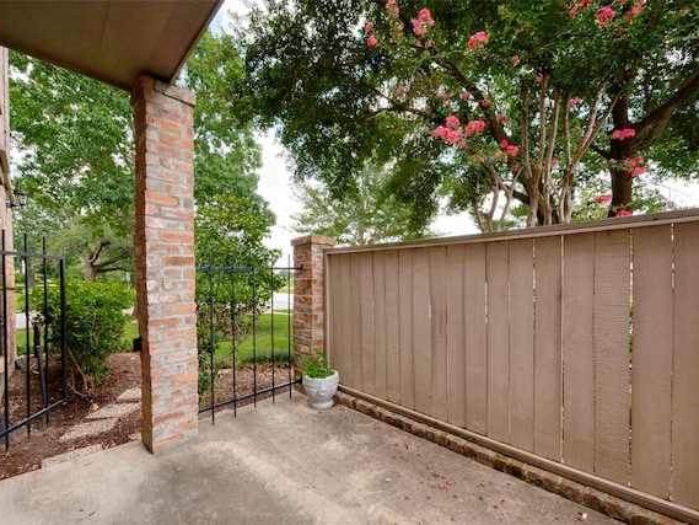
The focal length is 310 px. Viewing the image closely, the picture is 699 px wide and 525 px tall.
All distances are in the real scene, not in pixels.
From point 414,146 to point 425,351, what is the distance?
485 cm

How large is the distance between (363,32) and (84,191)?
7.10 m

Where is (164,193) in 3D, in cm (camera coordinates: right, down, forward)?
(-128, -47, 212)

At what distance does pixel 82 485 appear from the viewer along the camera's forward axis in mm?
1771

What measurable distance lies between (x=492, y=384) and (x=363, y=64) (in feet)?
16.4

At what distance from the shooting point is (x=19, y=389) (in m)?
3.52

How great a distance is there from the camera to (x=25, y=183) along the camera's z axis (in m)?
7.17

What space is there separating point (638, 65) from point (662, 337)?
3.51 metres

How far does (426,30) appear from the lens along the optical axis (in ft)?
12.4

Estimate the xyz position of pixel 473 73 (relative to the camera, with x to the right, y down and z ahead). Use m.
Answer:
(1.78, -2.73, 4.63)

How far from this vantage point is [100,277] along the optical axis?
16.8 metres

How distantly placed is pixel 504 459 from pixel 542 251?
139 cm

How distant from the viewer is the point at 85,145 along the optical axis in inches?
275

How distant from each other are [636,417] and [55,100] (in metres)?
10.7

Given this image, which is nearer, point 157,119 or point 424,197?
point 157,119

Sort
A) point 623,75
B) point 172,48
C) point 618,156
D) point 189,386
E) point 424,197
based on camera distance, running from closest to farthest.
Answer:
point 172,48
point 189,386
point 623,75
point 618,156
point 424,197

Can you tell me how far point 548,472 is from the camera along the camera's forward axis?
199 cm

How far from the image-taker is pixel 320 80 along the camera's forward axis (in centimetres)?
491

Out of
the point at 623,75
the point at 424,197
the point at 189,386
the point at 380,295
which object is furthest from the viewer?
the point at 424,197

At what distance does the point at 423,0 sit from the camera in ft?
13.9

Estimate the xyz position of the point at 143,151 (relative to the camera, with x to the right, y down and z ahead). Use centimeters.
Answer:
(-140, -75, 208)

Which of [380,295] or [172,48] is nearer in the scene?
[172,48]

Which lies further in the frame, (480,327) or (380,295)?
(380,295)
